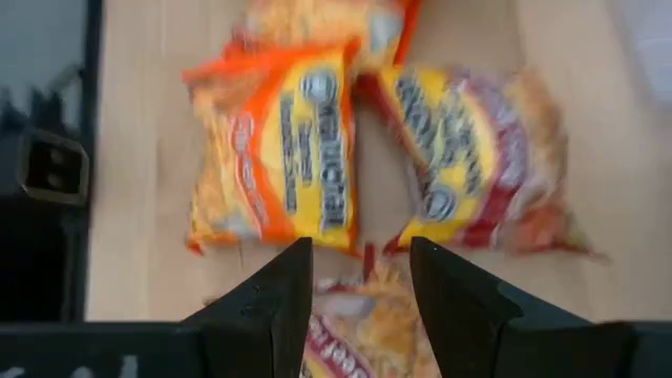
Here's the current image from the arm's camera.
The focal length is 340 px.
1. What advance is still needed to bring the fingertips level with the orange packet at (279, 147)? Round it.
9 cm
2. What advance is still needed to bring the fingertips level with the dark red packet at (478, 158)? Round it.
6 cm
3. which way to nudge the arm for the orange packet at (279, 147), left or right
Left
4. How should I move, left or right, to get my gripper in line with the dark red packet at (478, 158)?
Right
